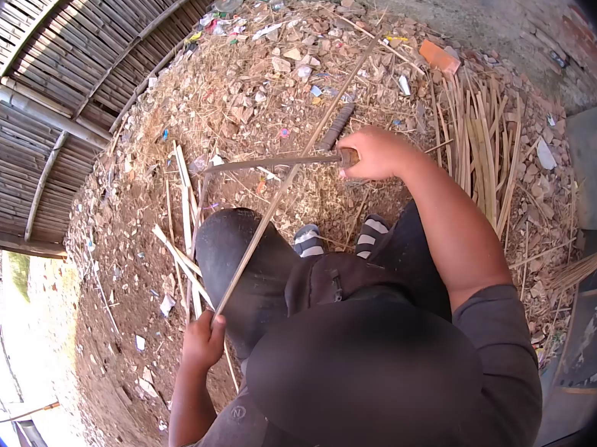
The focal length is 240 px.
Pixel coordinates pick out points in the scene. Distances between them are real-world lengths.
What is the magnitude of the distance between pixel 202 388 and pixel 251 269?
252 mm

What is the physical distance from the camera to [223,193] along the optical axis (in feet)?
3.024

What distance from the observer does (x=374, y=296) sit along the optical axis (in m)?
0.259

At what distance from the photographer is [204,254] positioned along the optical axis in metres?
0.422

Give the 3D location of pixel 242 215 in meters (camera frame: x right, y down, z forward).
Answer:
(-0.107, -0.015, 0.442)

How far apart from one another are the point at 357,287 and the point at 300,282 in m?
0.089

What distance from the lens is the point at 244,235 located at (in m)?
0.426

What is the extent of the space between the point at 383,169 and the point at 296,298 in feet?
0.743

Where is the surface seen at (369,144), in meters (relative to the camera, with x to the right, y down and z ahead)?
(0.109, -0.119, 0.332)

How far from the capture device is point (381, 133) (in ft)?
1.072

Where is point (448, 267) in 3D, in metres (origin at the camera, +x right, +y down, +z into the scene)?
(0.216, 0.064, 0.284)

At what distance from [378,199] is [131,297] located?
1.238 metres

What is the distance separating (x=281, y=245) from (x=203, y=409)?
14.20 inches

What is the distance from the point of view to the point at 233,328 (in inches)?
16.54

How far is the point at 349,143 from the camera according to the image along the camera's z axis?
0.361 m

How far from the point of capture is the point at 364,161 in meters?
0.346

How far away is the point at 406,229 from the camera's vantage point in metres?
0.389

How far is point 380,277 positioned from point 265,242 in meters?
0.222
